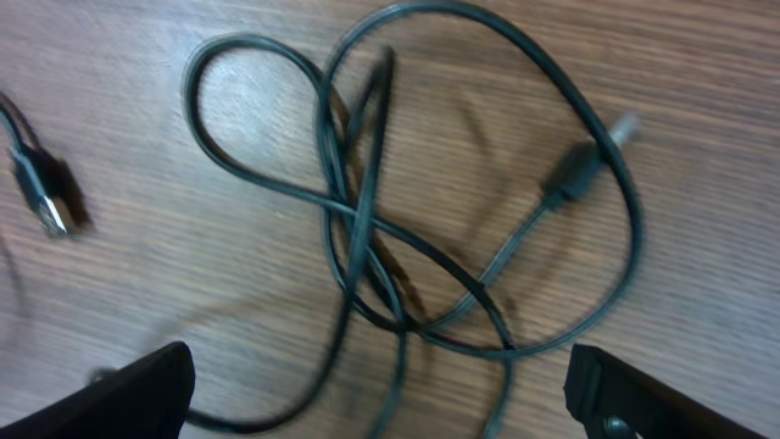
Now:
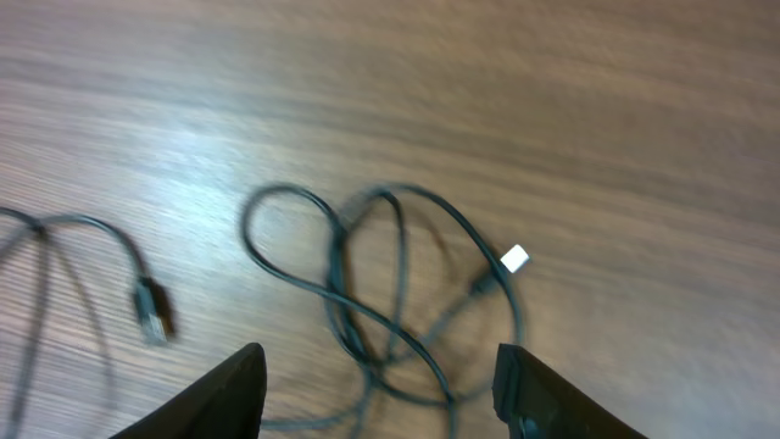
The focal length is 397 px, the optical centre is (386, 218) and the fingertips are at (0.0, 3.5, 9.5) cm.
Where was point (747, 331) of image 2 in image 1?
out of view
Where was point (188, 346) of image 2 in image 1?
[102, 241]
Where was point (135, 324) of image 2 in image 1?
[31, 213]
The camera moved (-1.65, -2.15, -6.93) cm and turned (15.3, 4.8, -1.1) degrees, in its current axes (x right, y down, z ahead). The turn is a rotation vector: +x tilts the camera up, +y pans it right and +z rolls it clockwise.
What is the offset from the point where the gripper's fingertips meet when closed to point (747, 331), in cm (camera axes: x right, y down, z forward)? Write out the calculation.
Same point in image 1: out of view, so can't triangulate
Depth by eye ≈ 18.6 cm
Right of the camera ≈ 17.2 cm
Down from the camera ≈ 5.3 cm
From the fingertips = (right, down, depth) - fingertips = (17.2, 5.3, 18.6) - (0.0, 3.5, 9.5) = (17.2, 1.8, 9.1) cm
Between the fingers? no
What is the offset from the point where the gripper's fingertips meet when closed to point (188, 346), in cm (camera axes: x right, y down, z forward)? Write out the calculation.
Same point in image 1: (102, 241)
Lens distortion: small
Without the rotation = (102, 241) rotated by (-15.3, -4.8, 1.1) degrees = (29, 351)
Disparity in x = 29 - 188 = -159 px
Pixels from centre = 29 - 386 = -357 px
Depth = (focal length * move right - pixels from centre * move ahead) / disparity = (397 * (-1.65) - (-357) * (-6.93)) / (-159) = (-655.05 - 2474.01) / (-159) = -3129.06 / (-159) = 19.7 cm
Right of the camera = (x - centre x) * depth / focal length = (188 - 386) * 19.7 / 397 = -9.8 cm
Down from the camera = (y - centre y) * depth / focal length = (346 - 218) * 19.7 / 397 = 6.4 cm
From the fingertips = (right, down, depth) - fingertips = (-9.8, 6.4, 19.7) - (0.0, 3.5, 9.5) = (-9.8, 2.9, 10.2) cm
Between the fingers? no
